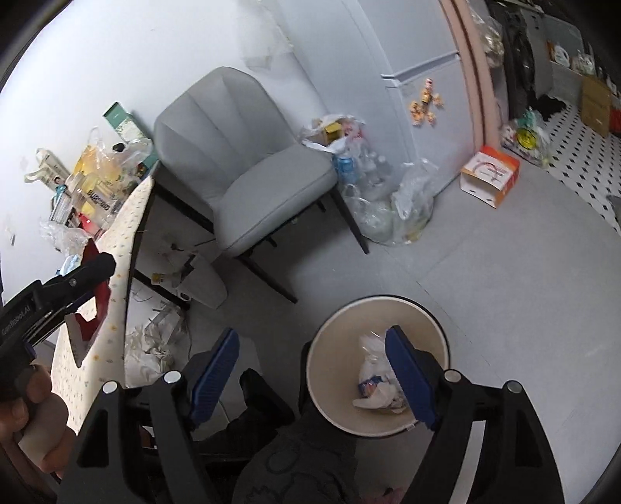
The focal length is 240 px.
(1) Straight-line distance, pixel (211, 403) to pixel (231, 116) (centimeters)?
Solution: around 97.3 cm
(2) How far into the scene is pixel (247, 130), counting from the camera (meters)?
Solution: around 0.808 m
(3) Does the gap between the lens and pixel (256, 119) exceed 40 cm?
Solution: yes
